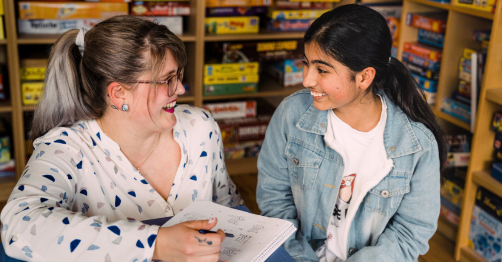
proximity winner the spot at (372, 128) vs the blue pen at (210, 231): the blue pen at (210, 231)
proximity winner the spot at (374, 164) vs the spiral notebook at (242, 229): the spiral notebook at (242, 229)
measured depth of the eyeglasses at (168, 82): 1.7 m
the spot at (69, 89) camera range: 1.7 m
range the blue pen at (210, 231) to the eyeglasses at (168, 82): 0.4 m
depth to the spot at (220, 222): 1.6 m
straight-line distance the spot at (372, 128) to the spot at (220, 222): 0.5 m
